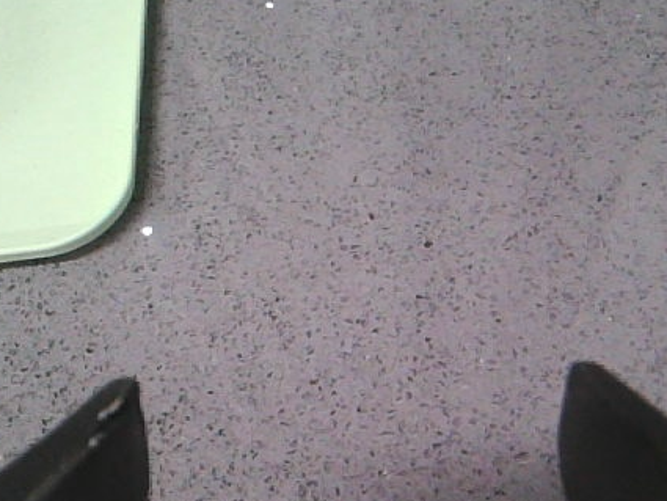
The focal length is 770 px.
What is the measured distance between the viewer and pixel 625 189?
0.32 metres

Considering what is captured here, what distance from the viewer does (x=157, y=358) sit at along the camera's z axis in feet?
0.97

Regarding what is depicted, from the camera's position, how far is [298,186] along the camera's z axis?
1.097ft

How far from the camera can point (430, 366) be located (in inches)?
11.25

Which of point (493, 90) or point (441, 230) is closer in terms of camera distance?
point (441, 230)

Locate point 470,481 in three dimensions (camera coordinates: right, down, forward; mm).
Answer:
(46, 77, 264)

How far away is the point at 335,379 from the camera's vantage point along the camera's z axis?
286 mm

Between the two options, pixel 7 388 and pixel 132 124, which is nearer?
pixel 7 388

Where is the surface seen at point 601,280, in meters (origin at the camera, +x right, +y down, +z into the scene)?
(0.104, 0.011, 0.298)

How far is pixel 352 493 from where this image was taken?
26.5cm

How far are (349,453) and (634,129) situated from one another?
187mm

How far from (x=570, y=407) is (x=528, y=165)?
233 mm

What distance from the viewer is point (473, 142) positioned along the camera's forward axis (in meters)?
0.34

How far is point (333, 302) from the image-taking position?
30.3 cm

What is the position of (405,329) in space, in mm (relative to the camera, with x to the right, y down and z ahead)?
(27, 30, 294)

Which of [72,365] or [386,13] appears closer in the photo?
[72,365]

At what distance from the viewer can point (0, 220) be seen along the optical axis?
33.5 centimetres

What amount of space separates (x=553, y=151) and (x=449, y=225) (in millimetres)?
60

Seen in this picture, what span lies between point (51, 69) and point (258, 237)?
0.15 meters

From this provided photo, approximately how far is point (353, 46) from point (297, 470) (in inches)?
8.15

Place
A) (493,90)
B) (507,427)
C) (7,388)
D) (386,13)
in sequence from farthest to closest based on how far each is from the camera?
1. (386,13)
2. (493,90)
3. (7,388)
4. (507,427)

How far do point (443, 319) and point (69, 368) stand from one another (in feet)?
0.47

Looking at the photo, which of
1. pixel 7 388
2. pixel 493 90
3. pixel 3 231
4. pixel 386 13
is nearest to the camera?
pixel 7 388
